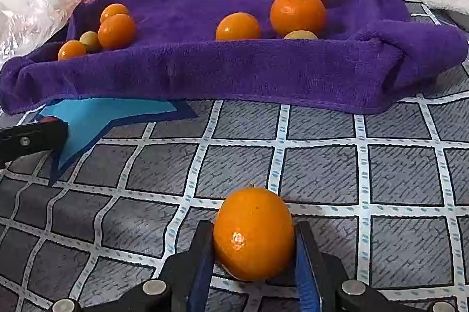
<question>Test: the bright orange fruit at (253,228) width greater than 1 cm? True or false?</question>
<answer>true</answer>
<question>Can you estimate how far the purple towel at (371,57) is from the small yellow fruit at (89,39), in cm?</question>
<answer>27.0 cm</answer>
<question>ok so the small yellow fruit at (89,39) and the bright orange fruit at (253,228), which one is further away from the camera in this shot</question>
<answer>the small yellow fruit</answer>
